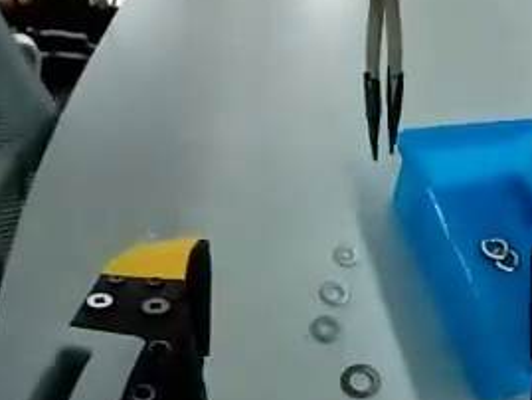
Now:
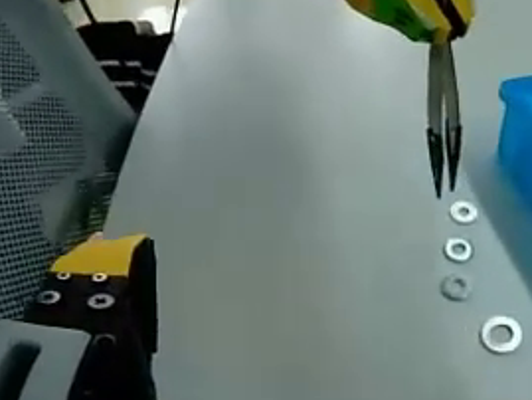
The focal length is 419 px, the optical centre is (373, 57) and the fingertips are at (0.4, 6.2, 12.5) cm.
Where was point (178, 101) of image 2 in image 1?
[109, 86]
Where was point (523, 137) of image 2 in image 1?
[415, 191]
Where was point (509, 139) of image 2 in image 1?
[403, 188]
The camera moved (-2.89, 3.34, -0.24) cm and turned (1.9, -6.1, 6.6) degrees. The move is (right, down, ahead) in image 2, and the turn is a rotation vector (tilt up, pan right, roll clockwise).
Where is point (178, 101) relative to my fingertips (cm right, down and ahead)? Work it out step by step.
Same point in image 1: (109, 86)
Lens distortion: too large to triangulate
Depth ~ 31.0 cm
Right of the camera ~ -15.7 cm
Down from the camera ~ 3.6 cm
Offset = (right, down, depth) - fingertips = (-15.7, 3.6, 31.0) - (0.4, 6.2, 12.5) = (-16.1, -2.6, 18.5) cm
Between the fingers? no
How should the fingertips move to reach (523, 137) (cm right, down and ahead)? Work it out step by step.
Same point in image 1: (415, 191)
Lens distortion: small
Without the rotation = (415, 191) rotated by (-1.9, 6.1, -6.6) degrees = (478, 201)
Disparity in y = 201 - 137 = 64 px
Pixels from centre = 201 - 57 = 144 px
Depth = (focal length * move down - pixels from centre * move ahead) / disparity = (419 * 3.34 - 144 * (-0.24)) / 64 = (1399.46 - (-34.56)) / 64 = 1434.02 / 64 = 22.4 cm
Right of the camera ~ 8.4 cm
Down from the camera ~ 4.5 cm
Offset = (right, down, depth) - fingertips = (8.4, 4.5, 22.4) - (0.4, 6.2, 12.5) = (8.0, -1.7, 9.9) cm
Between the fingers? no
